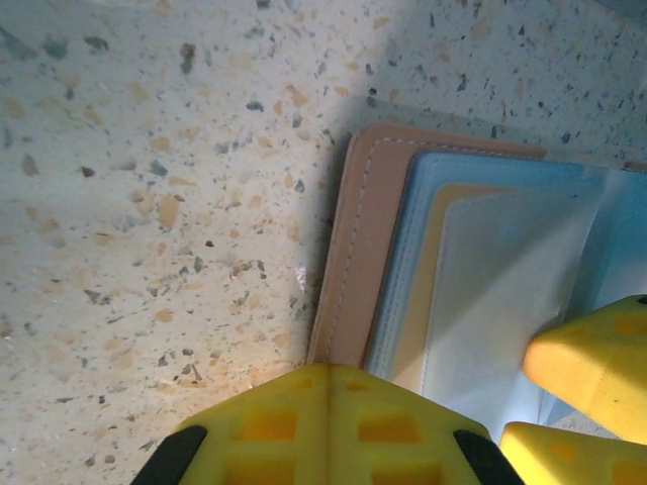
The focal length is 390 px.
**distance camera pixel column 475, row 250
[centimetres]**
9.8

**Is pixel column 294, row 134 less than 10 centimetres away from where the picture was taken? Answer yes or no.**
yes

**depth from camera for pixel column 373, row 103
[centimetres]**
7.8

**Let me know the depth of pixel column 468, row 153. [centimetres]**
9.2

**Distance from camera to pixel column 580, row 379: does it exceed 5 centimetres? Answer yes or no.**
yes

